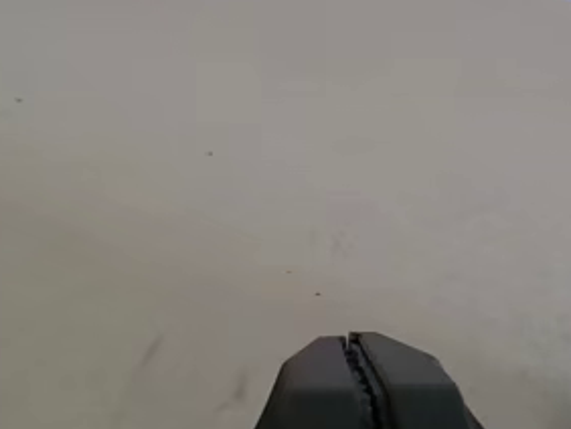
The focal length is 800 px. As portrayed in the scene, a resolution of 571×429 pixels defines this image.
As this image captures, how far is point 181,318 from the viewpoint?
0.600 ft

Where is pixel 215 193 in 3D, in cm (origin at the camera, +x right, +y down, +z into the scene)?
(-2.1, -0.6, 23.9)

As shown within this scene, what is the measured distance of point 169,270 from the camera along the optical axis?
0.20m

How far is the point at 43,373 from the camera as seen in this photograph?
0.16 meters

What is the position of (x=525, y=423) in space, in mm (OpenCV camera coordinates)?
(58, 51, 189)

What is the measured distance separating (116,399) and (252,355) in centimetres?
3.6

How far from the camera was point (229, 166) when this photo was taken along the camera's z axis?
25.7cm

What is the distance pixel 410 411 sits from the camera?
2.82 inches

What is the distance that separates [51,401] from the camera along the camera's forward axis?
0.498ft

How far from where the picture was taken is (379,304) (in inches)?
8.43

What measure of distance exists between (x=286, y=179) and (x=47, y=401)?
129 mm

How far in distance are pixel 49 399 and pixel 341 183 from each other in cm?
14.4

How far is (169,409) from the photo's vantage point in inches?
6.20

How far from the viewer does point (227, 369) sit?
17.3 cm

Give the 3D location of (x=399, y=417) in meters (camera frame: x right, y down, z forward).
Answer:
(0.010, 0.019, 0.071)

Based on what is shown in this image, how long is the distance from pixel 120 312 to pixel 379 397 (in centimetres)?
11.4
